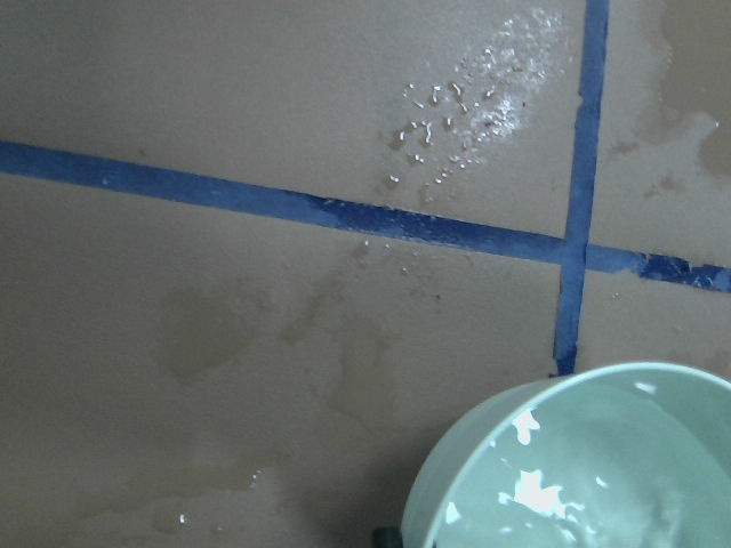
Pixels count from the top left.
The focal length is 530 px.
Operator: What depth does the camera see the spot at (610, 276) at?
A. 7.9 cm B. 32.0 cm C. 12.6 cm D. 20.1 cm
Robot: D
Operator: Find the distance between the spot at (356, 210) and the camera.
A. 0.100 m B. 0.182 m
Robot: B
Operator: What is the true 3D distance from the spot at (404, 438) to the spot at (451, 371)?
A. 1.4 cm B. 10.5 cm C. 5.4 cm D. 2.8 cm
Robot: D
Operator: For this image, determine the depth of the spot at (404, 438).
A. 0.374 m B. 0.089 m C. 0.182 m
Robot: C
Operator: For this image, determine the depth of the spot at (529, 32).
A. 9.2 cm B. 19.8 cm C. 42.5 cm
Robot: B
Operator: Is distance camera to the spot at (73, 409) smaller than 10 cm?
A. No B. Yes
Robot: A
